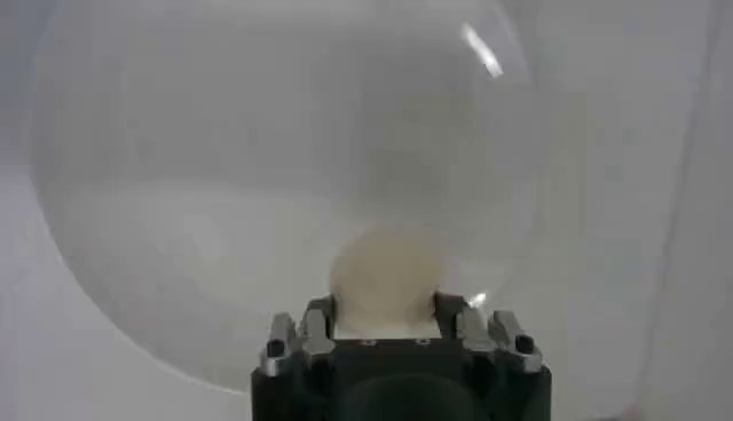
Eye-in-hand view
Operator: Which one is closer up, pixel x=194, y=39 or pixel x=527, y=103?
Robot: Pixel x=194, y=39
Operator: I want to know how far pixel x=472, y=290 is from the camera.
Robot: About 290 mm
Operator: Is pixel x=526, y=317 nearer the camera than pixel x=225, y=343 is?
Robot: No
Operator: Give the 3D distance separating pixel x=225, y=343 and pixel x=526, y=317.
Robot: About 236 mm
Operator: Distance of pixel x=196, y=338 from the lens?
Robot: About 237 mm
